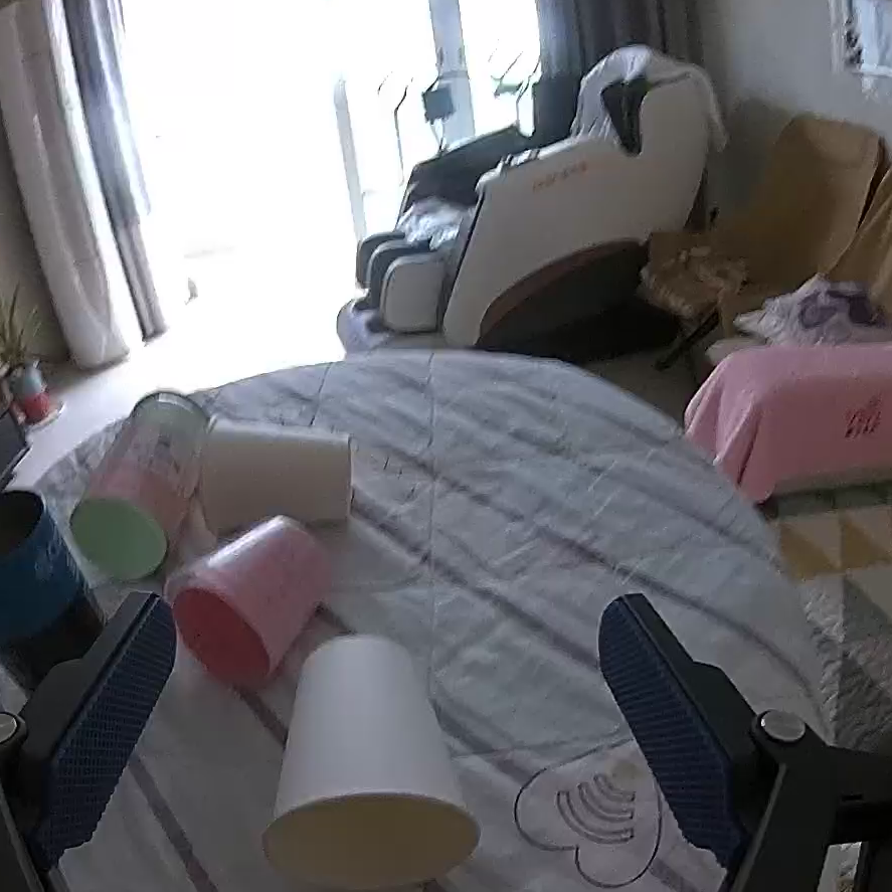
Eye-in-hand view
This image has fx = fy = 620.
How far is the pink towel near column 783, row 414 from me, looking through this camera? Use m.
0.709
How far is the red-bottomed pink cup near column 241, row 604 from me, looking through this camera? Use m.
0.258
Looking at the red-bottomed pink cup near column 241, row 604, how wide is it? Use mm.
56
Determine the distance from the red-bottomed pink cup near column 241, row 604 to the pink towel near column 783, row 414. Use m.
0.756
